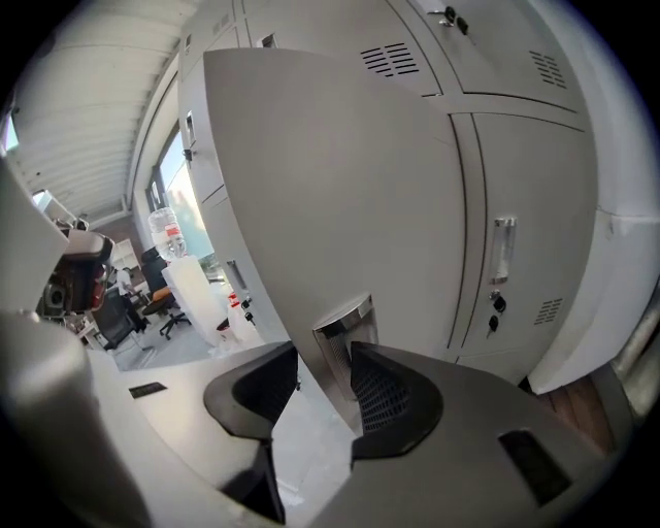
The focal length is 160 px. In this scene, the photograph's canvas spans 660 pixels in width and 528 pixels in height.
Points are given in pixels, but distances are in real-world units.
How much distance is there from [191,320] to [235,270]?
4.496ft

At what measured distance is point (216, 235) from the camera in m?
0.373

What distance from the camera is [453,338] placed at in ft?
0.795

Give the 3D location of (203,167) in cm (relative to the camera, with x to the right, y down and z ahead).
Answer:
(-31.1, -24.5, 29.1)

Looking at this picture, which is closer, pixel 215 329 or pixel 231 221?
pixel 231 221

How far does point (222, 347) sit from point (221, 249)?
1061 millimetres

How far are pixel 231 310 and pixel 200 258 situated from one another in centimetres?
163.4

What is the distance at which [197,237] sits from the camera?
171.5 centimetres

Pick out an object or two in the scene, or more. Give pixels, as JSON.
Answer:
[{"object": "metal handle", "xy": [345, 325]}]

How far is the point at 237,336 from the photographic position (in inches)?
35.64

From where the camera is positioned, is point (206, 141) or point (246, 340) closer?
point (206, 141)

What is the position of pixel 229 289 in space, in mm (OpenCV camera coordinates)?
(-1040, 254, 1483)

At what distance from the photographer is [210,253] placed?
1.714 meters

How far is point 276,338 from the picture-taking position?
48.4 cm

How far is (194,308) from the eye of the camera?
3.473 ft

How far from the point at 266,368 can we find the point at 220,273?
7.273ft

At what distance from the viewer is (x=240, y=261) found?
37.5cm

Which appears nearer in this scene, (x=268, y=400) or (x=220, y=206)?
(x=268, y=400)
